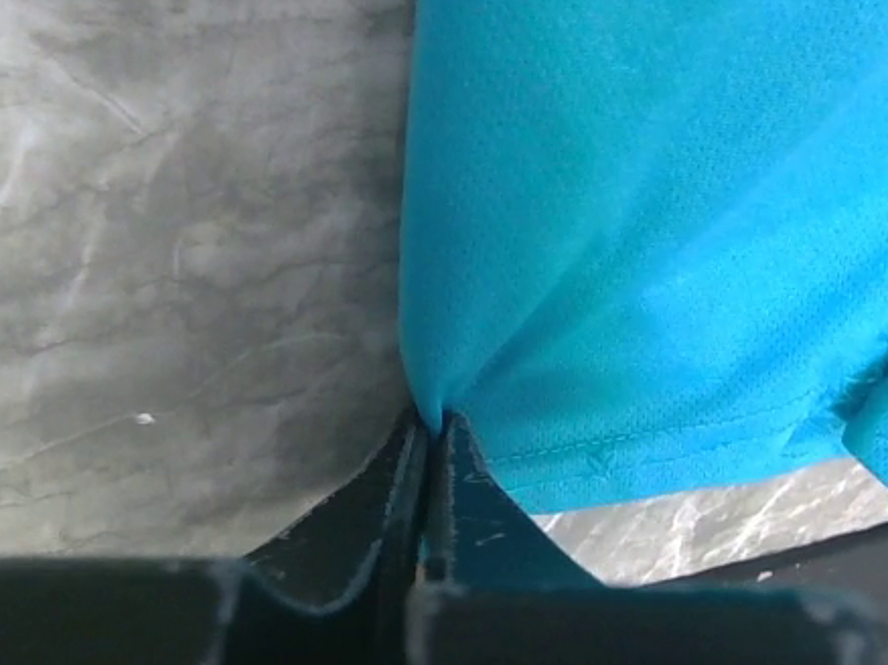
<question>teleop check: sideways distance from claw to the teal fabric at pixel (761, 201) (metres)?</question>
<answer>Roughly 0.06 metres right for the teal fabric at pixel (761, 201).</answer>
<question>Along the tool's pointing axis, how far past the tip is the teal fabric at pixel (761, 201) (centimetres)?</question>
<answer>Something like 3 centimetres.</answer>
